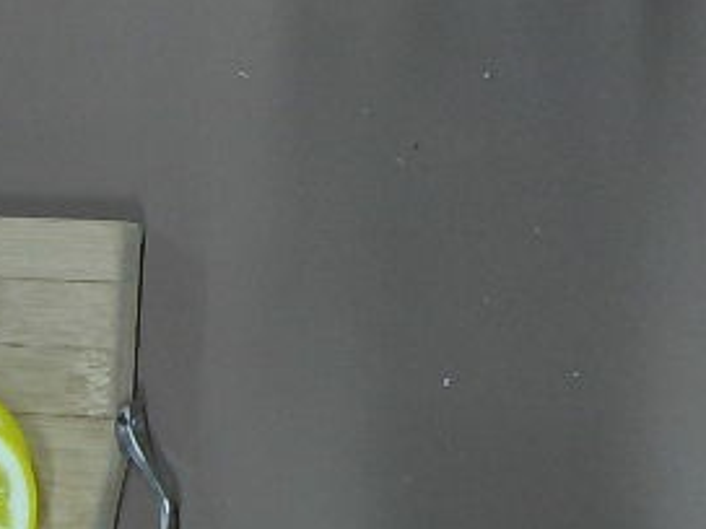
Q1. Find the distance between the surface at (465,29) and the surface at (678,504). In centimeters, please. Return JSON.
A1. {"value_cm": 17}

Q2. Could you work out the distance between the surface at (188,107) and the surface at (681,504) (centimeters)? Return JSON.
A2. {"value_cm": 21}

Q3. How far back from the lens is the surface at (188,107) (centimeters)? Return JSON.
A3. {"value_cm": 43}

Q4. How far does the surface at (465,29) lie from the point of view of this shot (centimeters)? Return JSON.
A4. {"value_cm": 40}

